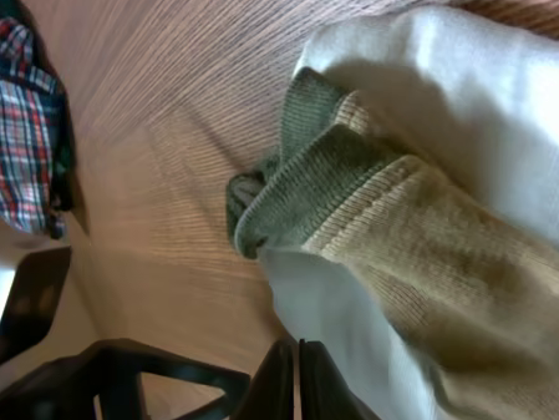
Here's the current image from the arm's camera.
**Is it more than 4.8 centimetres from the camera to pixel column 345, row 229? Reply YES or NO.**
YES

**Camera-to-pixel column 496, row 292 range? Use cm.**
approx. 9.7 centimetres

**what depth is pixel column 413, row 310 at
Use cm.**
approx. 10.8 centimetres

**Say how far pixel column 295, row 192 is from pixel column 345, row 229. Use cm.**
approx. 1.6 centimetres

